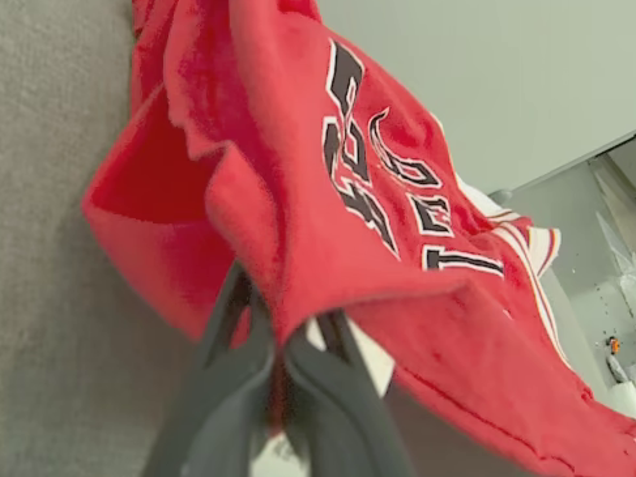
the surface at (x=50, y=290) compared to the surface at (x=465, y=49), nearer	The surface at (x=50, y=290).
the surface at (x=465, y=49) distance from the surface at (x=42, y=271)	0.80 m.
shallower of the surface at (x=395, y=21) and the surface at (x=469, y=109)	The surface at (x=395, y=21).
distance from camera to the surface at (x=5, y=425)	0.14 m.
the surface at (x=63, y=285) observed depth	0.17 m.
